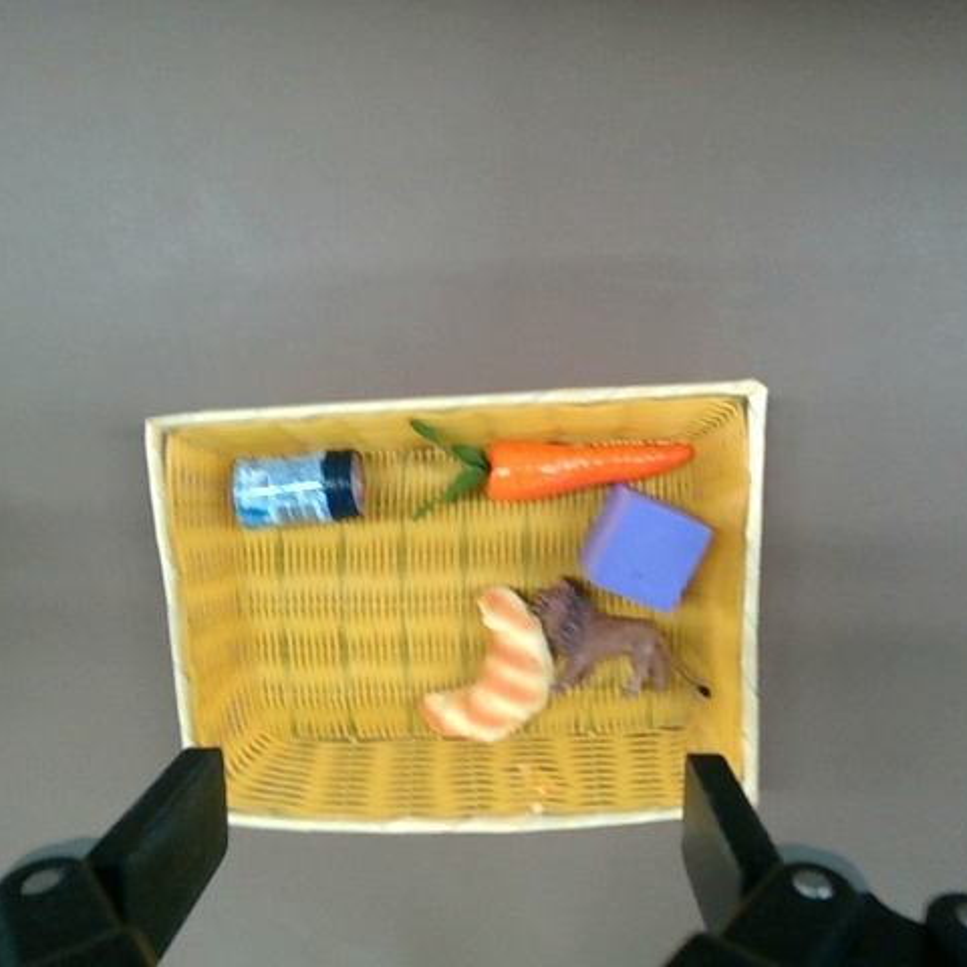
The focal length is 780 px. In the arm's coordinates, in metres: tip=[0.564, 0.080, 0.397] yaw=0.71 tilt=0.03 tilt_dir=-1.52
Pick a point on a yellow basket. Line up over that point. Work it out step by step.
Yellow basket: at (315, 633)
Spot straight below the gripper: (501, 501)
Gap right in the picture ≈ -0.138 m
Gap up in the picture ≈ -0.101 m
Picture right, in the arm's axes = (cos(yaw), sin(yaw)) = (cos(0.71), sin(0.71)) = (0.758, 0.652)
Picture up, in the arm's axes = (-sin(yaw), cos(yaw)) = (-0.652, 0.758)
Move = gap right × picture right + gap up × picture up = -0.138 × (0.758, 0.652) + (-0.101) × (-0.652, 0.758) = (-0.039, -0.167) m
Goal = tip + move = (0.564, 0.080) + (-0.039, -0.167) = (0.525, -0.087) m
Length of the move = √((-0.039)² + (-0.167)²) = 0.171 m
Lined up already (within 0.02 m)? 0.171 ≥ 0.02, so no
